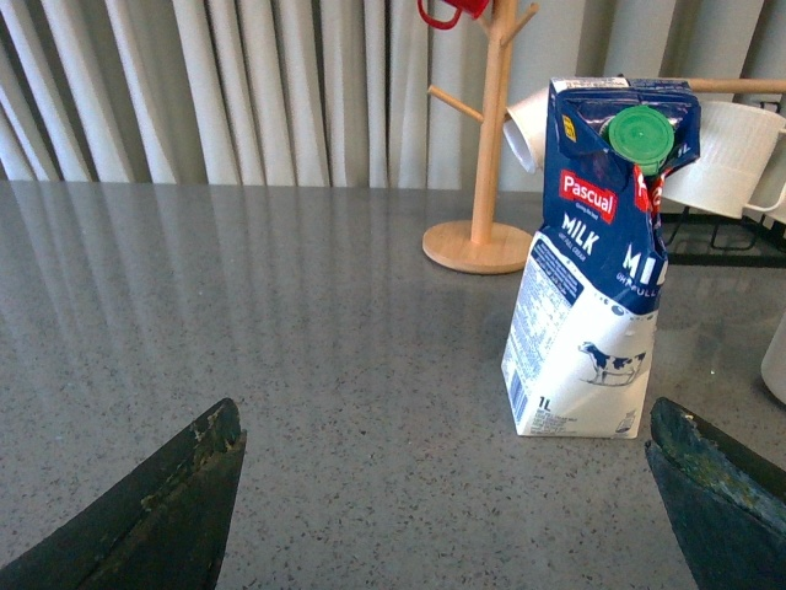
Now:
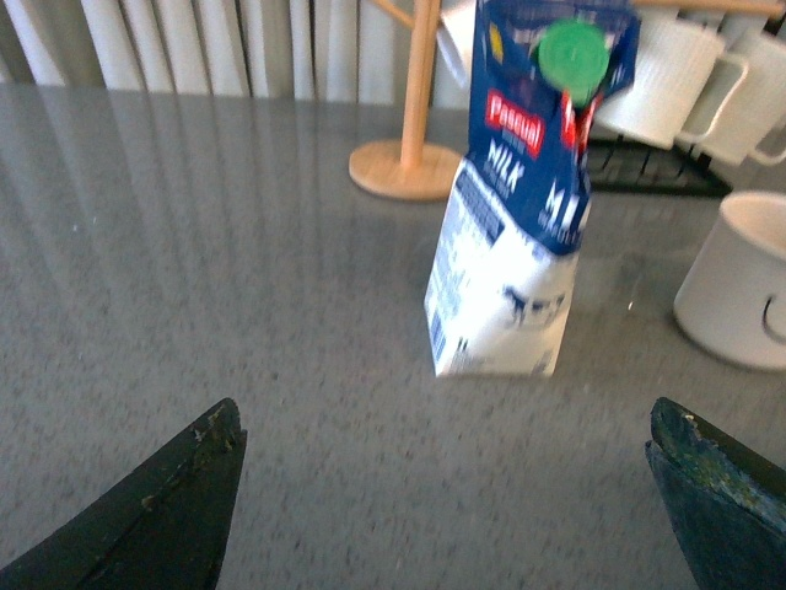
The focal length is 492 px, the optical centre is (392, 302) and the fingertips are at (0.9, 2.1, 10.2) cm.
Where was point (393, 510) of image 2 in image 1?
[483, 565]
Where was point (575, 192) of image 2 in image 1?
[651, 252]
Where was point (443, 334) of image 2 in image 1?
[524, 394]
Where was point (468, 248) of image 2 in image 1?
[547, 310]
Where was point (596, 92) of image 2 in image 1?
[664, 166]
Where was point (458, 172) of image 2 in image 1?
[533, 243]
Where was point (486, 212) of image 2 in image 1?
[564, 276]
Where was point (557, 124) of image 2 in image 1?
[629, 194]
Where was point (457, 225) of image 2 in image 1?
[534, 290]
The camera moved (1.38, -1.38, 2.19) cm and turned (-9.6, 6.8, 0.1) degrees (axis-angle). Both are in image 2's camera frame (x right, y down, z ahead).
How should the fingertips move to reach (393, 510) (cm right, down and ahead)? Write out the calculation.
In image 1: (483, 565)
Lens distortion: small
Corrected for the turn = (483, 565) rotated by (9.6, -6.8, -0.1) degrees = (420, 464)
Parallax in y = 464 − 510 = -46 px
Pixels from centre = 464 − 302 = 162 px
Depth = (focal length × move down − pixels from centre × move ahead) / parallax = (492 × (-1.38) − 162 × 2.19) / (-46) = (-678.96 − 354.78) / (-46) = -1033.74 / (-46) = 22.5 cm
Right of the camera = (x − centre x) × depth / focal length = (393 − 392) × 22.5 / 492 = 0.0 cm
Down from the camera = (y − centre y) × depth / focal length = (510 − 302) × 22.5 / 492 = 9.5 cm
Offset = (right, down, depth) − fingertips = (0.0, 9.5, 22.5) − (0.9, 2.1, 10.2) = (-0.9, 7.4, 12.3) cm
Is that point where the fingertips would close? no
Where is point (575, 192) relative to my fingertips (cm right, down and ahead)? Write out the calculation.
In image 1: (651, 252)
Lens distortion: small
Corrected for the turn = (651, 252) rotated by (9.6, -6.8, -0.1) degrees = (587, 171)
Parallax in y = 171 − 192 = -21 px
Pixels from centre = 171 − 302 = -131 px
Depth = (focal length × move down − pixels from centre × move ahead) / parallax = (492 × (-1.38) − (-131) × 2.19) / (-21) = (-678.96 − (-286.89)) / (-21) = -392.07 / (-21) = 18.7 cm
Right of the camera = (x − centre x) × depth / focal length = (575 − 392) × 18.7 / 492 = 7.0 cm
Down from the camera = (y − centre y) × depth / focal length = (192 − 302) × 18.7 / 492 = -4.2 cm
Offset = (right, down, depth) − fingertips = (7.0, -4.2, 18.7) − (0.9, 2.1, 10.2) = (6.1, -6.3, 8.5) cm
Is that point where the fingertips would close? no
